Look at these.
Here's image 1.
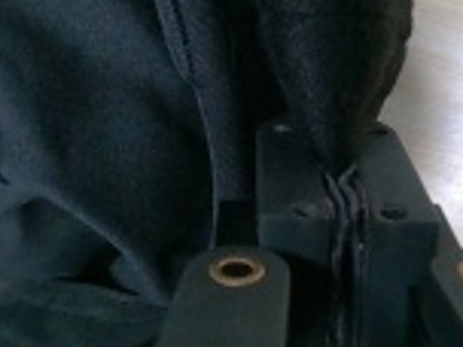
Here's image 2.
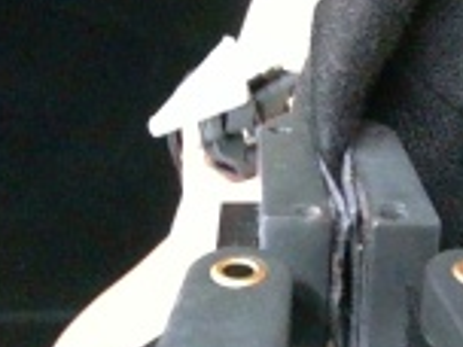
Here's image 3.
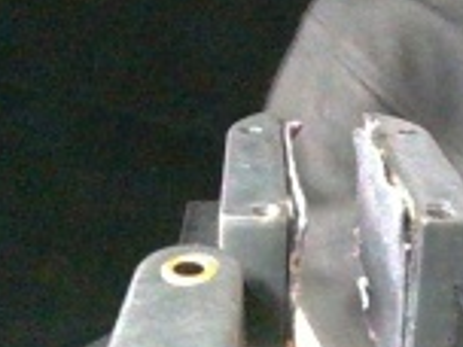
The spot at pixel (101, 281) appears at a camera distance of 49.0 inches.
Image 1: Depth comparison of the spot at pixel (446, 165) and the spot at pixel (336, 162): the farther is the spot at pixel (446, 165).
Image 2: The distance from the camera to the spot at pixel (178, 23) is 51.1 inches.
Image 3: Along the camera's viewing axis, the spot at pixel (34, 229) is 46.1 inches out.
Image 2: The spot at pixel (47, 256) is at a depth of 55.0 inches.
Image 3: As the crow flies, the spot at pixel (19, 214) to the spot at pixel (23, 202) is 0.9 inches.
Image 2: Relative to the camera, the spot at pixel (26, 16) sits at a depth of 46.0 inches.
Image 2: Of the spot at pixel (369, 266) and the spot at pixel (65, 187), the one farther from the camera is the spot at pixel (65, 187).
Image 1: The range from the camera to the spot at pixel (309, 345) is 3.4 inches.
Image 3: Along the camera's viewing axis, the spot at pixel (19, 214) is 45.3 inches out.
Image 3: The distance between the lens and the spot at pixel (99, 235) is 47.7 inches.
